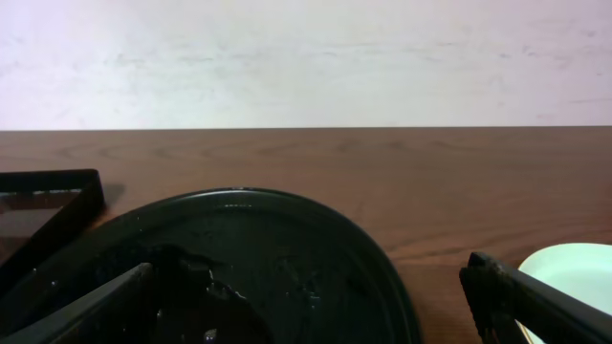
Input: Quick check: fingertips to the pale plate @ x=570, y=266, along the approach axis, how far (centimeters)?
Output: About 15.4 cm.
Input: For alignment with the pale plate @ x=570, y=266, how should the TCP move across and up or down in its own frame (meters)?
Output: Right: 0.248 m; down: 0.129 m.
